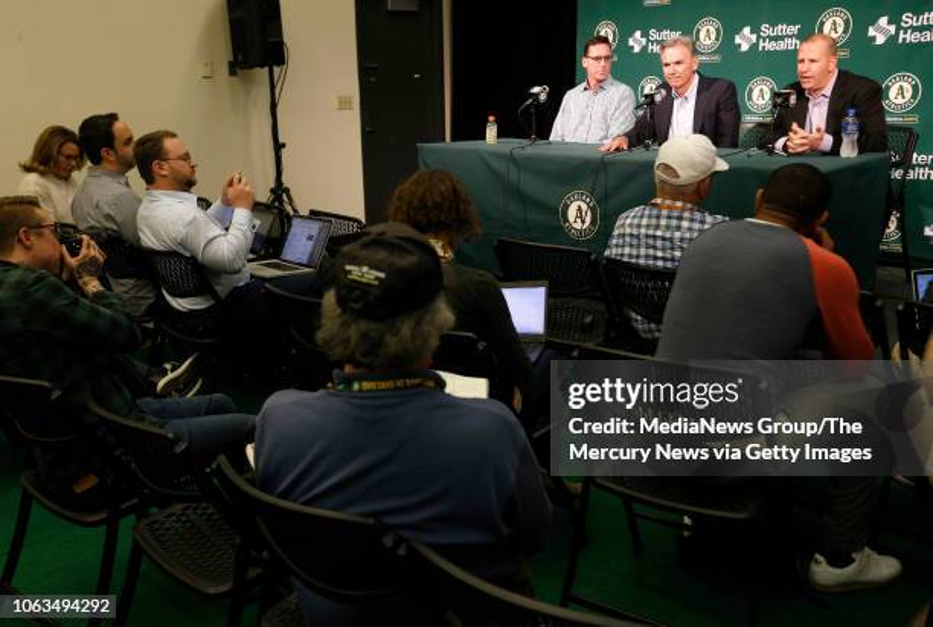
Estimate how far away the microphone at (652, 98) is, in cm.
494.1
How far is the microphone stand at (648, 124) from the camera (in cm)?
508.2
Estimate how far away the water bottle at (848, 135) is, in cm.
359.6
